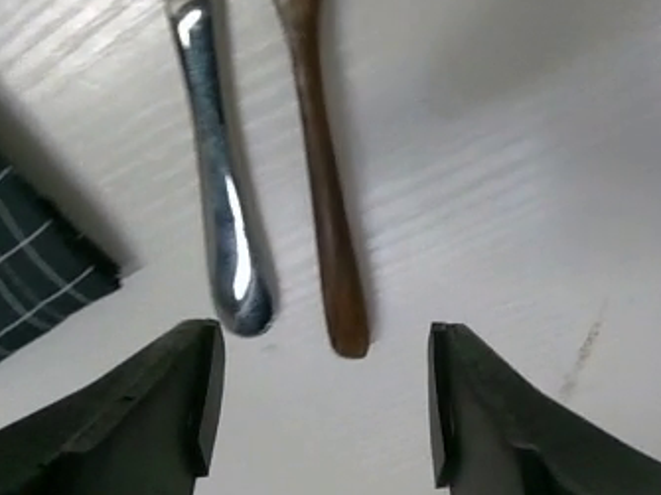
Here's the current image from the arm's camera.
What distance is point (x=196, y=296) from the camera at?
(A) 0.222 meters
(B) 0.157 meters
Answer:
(A)
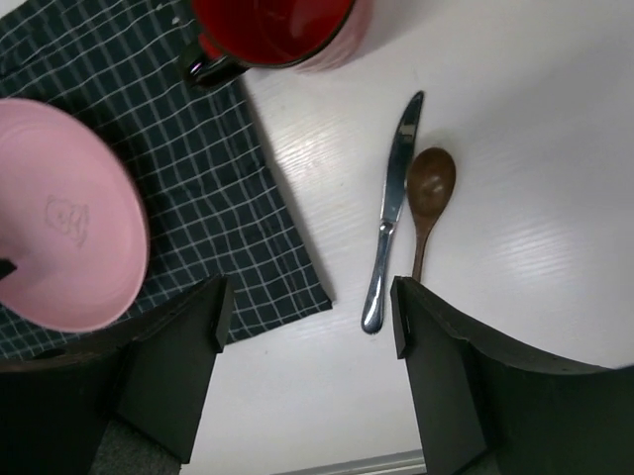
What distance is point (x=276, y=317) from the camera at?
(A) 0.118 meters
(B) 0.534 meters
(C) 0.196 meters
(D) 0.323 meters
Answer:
(D)
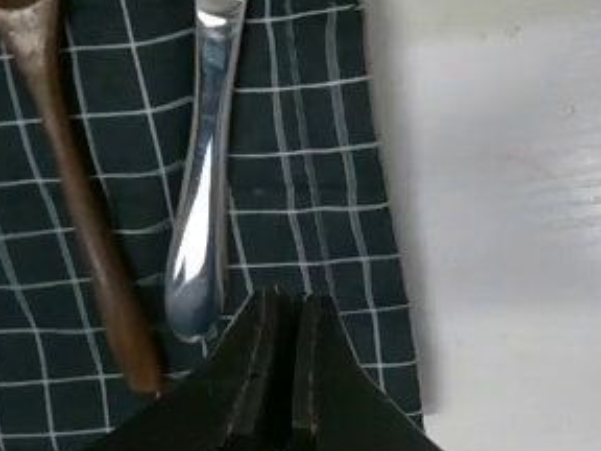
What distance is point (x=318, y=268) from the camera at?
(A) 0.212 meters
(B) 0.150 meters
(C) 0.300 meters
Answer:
(A)
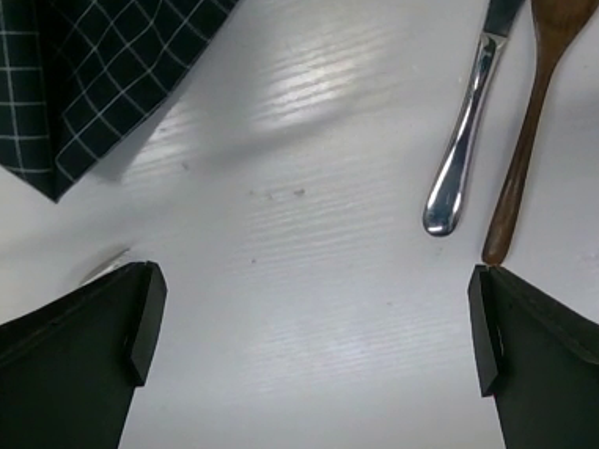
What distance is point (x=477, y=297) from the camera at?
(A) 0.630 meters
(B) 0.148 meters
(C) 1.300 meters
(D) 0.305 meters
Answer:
(B)
